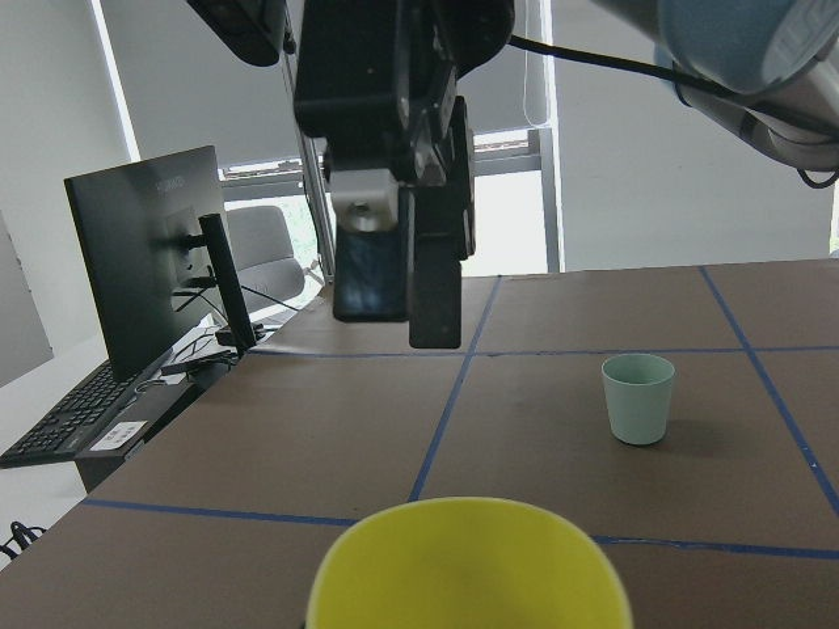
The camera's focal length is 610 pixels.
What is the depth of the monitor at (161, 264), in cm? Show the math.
Real span ≈ 30.1 cm
Edges: (138, 163), (179, 337)
Apparent span = √((179 − 138)² + (337 − 163)²) = 179 px
Depth = focal length × real span ÷ apparent span = 610 × 30.1 ÷ 179 = 102.6 cm
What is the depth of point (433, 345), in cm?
24.7
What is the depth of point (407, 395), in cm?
86.1
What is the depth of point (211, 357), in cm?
114.9
